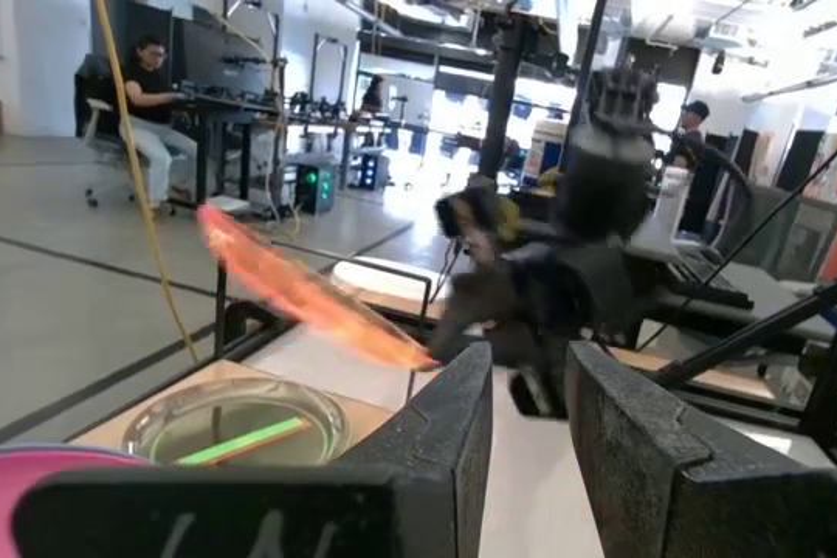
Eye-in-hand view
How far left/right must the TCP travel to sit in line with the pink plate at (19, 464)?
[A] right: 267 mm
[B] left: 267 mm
B

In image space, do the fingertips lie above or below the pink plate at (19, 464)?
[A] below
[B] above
B

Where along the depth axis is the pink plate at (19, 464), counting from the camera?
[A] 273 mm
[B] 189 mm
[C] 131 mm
A

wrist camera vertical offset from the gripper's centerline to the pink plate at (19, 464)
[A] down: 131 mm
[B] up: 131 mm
A

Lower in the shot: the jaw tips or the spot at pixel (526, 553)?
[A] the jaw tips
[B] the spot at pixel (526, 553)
B

